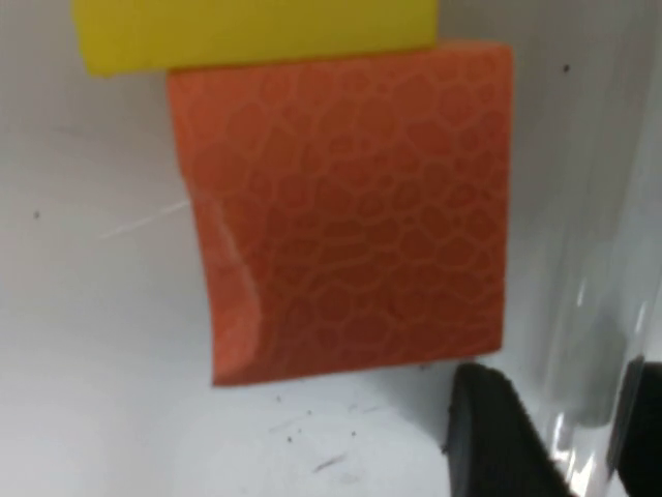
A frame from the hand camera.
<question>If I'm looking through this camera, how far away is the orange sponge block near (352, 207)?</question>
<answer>3.0 inches</answer>
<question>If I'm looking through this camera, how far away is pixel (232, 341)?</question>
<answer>3.2 inches</answer>
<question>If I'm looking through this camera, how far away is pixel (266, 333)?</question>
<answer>3.1 inches</answer>
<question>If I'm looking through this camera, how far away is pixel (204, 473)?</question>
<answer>4.5 inches</answer>
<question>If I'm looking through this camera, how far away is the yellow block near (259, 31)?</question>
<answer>2.7 inches</answer>
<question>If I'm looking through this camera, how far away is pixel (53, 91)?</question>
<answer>3.6 inches</answer>
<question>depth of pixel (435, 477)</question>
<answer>4.7 inches</answer>
